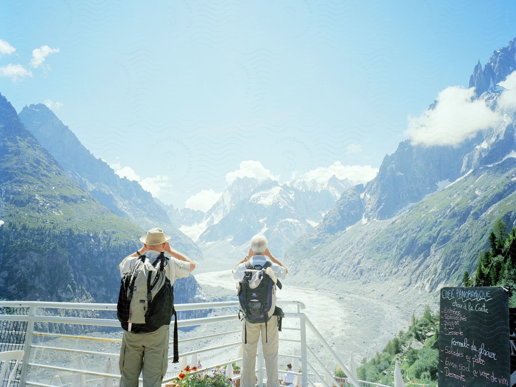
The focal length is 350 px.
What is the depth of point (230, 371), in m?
7.29
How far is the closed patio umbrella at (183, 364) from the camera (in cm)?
760.2
